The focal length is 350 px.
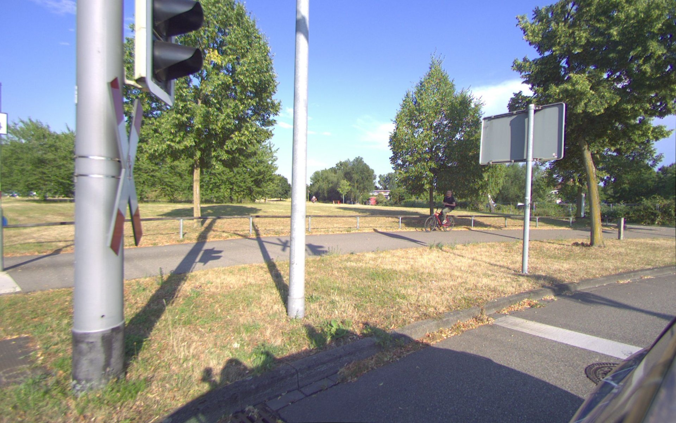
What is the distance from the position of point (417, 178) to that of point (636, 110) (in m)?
11.6

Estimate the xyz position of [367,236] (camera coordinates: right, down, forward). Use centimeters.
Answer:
(127, 104, 1300)

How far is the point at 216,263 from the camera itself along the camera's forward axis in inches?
302

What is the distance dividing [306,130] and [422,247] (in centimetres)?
717

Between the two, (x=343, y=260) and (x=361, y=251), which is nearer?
(x=343, y=260)

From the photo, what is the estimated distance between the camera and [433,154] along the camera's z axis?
64.4 ft

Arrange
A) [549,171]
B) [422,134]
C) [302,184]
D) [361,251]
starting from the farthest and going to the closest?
[549,171] → [422,134] → [361,251] → [302,184]

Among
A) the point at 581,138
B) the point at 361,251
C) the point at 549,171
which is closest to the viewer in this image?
the point at 361,251

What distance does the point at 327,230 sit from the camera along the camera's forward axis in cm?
1394

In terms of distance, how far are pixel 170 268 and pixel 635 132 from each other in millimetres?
15149

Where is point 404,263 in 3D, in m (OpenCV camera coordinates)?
(1.59, 1.22, 7.87)

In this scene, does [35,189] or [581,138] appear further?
[35,189]

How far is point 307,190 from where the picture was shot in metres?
4.34

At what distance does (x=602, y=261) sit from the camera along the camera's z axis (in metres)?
8.89

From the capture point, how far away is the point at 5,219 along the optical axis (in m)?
17.6

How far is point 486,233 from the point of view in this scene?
15.2 m

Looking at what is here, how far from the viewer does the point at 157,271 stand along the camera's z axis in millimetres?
6908

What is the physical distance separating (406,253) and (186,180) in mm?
34821

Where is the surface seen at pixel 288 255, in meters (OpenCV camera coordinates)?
(-1.13, 1.17, 8.81)

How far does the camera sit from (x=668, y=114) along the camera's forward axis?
1090cm

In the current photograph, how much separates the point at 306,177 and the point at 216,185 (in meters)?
35.8

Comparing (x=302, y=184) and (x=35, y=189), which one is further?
(x=35, y=189)

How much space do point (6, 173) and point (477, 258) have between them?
4784cm
